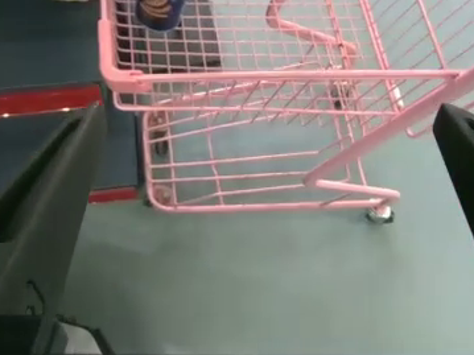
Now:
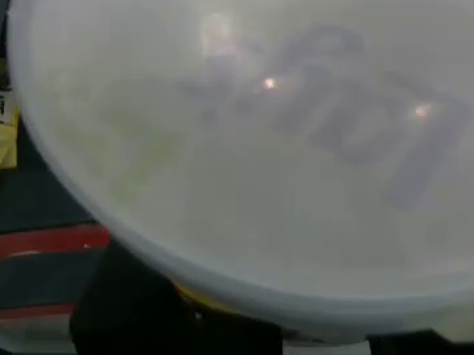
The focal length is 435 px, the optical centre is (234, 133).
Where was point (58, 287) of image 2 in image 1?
[5, 184]
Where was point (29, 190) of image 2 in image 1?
out of view
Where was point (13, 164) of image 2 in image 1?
out of view
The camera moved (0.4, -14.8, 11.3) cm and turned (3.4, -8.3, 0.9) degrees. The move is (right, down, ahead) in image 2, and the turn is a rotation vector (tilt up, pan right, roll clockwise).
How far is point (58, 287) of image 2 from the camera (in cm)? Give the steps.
Match in image 1: (5, 184)
Lens distortion: small
Without the rotation = (5, 184) rotated by (-3.4, 8.3, -0.9) degrees = (80, 209)
Parallax in y = 209 − 287 = -78 px
Pixels from centre = 209 − 133 = 76 px
Depth = (focal length × move down − pixels from centre × move ahead) / parallax = (435 × (-14.8) − 76 × 11.3) / (-78) = (-6438 − 858.8) / (-78) = -7296.8 / (-78) = 93.5 cm
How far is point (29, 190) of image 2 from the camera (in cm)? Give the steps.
Match in image 1: out of view, so can't triangulate
Estimated depth ≈ 61.9 cm
